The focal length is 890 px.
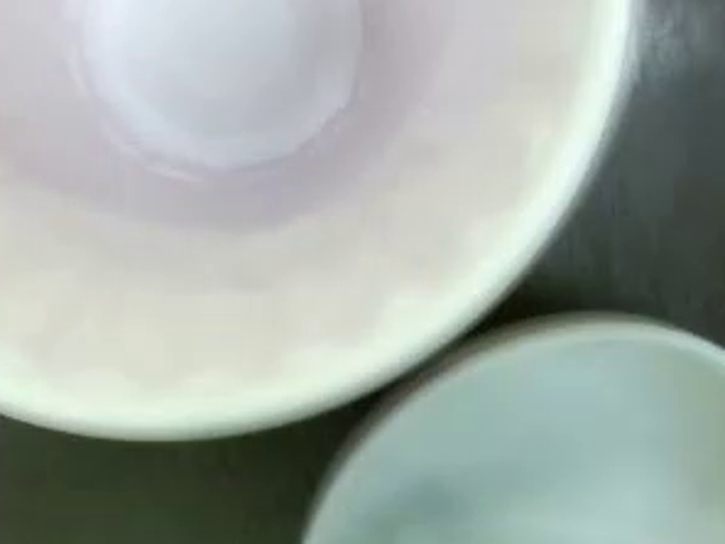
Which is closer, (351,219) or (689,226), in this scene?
(351,219)

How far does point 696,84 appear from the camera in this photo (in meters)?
0.197

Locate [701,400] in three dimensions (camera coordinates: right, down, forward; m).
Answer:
(0.070, 0.025, 0.172)

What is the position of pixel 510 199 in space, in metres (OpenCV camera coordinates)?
(0.015, -0.008, 0.091)

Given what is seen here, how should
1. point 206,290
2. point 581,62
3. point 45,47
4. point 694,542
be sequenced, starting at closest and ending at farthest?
point 581,62, point 206,290, point 45,47, point 694,542

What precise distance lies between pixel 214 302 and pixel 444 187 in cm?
3.2

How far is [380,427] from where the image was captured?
0.507 feet

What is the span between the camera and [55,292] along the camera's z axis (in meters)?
0.103

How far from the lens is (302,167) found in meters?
0.177

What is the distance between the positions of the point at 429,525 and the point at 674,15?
0.135 metres

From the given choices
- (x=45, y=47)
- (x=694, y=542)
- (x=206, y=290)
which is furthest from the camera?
(x=694, y=542)

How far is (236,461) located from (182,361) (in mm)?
118

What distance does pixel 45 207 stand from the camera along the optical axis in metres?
0.122

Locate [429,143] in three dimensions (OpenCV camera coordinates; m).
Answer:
(0.008, -0.016, 0.110)

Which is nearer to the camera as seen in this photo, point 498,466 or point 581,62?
point 581,62

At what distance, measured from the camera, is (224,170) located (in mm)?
182

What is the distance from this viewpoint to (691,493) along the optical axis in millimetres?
194

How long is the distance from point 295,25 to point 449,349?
0.270 ft

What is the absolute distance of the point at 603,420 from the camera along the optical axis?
0.638ft

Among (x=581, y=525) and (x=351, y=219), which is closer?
(x=351, y=219)

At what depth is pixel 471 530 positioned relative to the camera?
0.211m

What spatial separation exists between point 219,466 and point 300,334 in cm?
12.1
